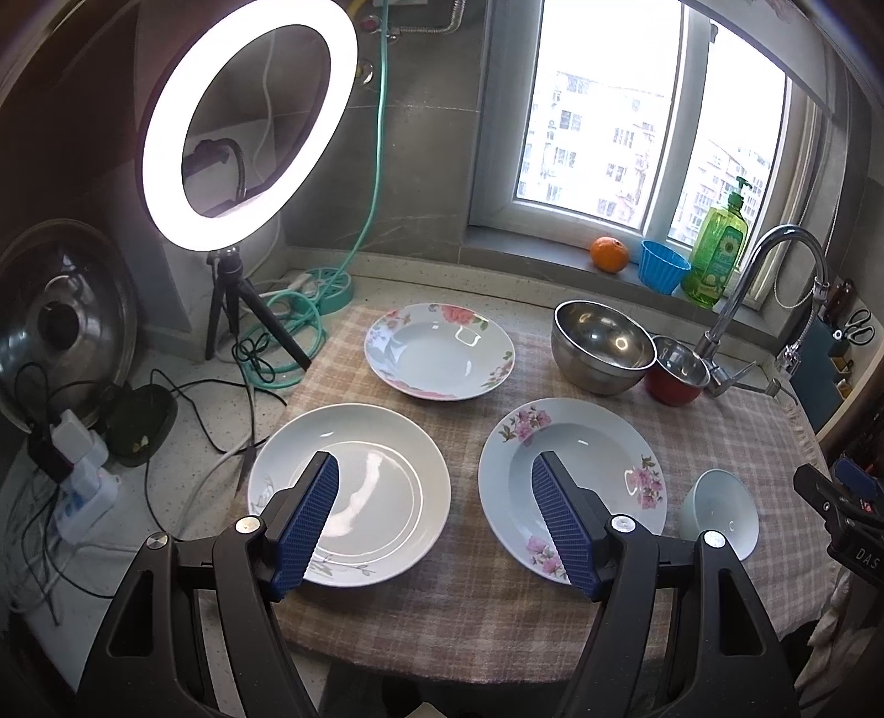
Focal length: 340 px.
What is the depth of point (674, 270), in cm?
49.0
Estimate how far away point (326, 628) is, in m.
0.205
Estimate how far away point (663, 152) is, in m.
0.467
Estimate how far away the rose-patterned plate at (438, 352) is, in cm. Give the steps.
Actual size ≈ 18.1 cm
Edges: (363, 346), (515, 358)
Size in pixels = √((515 - 363)² + (358 - 346)²) = 152 px
Depth = focal length · actual size / size in pixels = 340 · 18.1 / 152 = 40.5 cm
